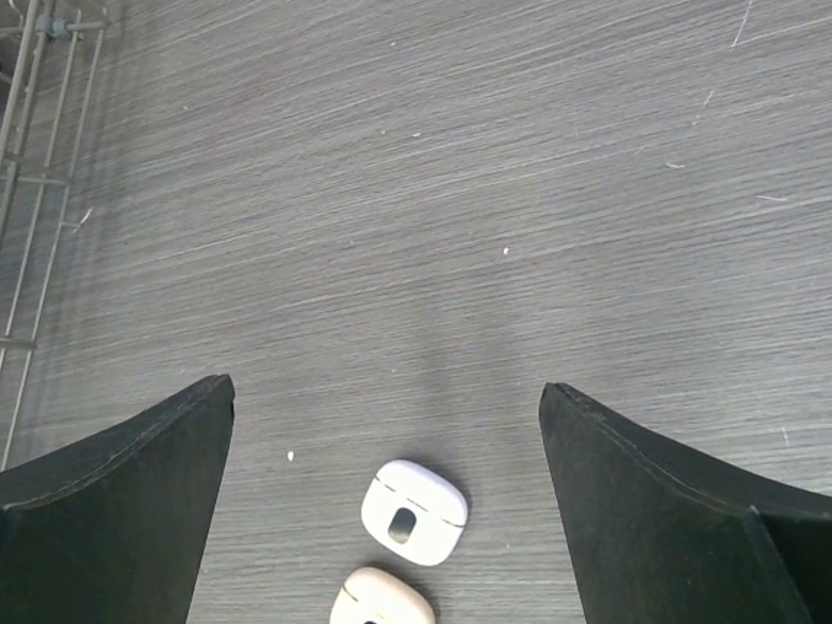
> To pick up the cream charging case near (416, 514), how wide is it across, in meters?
0.052 meters
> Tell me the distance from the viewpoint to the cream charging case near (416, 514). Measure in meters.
0.287 meters
